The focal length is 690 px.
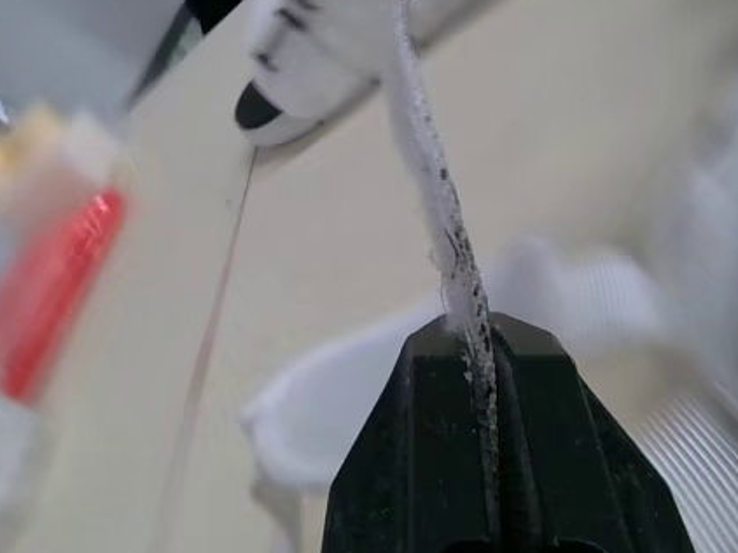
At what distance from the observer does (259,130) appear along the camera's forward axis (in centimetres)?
40.6

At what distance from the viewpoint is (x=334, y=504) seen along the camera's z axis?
64 millimetres

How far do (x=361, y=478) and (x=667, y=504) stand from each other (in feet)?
0.09

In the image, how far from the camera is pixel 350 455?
0.07m

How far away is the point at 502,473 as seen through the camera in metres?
0.07

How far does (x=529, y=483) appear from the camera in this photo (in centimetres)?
6.2

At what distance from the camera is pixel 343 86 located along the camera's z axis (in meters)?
0.36

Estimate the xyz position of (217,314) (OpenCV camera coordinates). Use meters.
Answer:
(-0.075, 0.019, 0.349)

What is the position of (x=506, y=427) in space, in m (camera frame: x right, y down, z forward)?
(0.014, 0.016, 0.070)

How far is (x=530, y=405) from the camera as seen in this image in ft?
0.22

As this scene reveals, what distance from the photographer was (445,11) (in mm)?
324

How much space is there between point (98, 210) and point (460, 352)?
566 millimetres

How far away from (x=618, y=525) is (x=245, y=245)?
329 mm

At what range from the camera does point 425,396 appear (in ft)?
0.23

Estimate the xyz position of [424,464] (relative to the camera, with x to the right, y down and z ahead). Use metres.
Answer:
(0.005, 0.017, 0.063)
